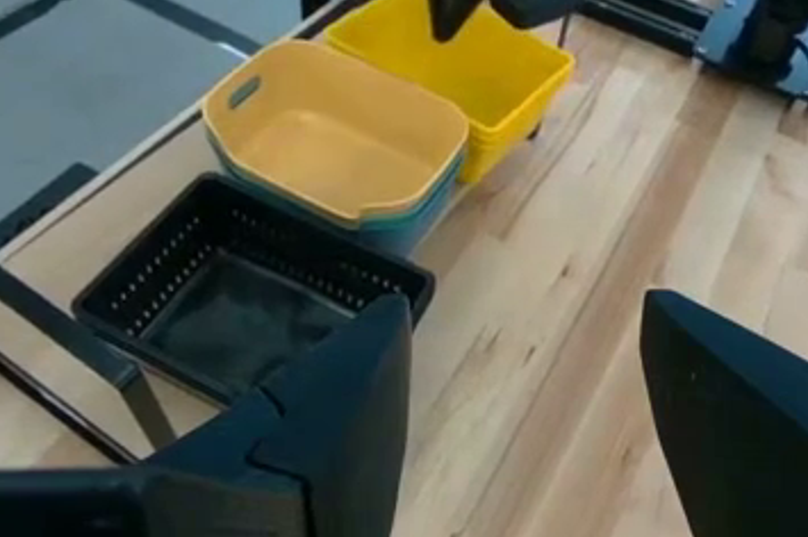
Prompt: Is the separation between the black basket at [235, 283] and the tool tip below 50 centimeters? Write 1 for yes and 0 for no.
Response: 1

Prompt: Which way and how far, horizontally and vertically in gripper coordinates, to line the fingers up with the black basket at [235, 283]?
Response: 15.3 centimeters left, 15.6 centimeters down

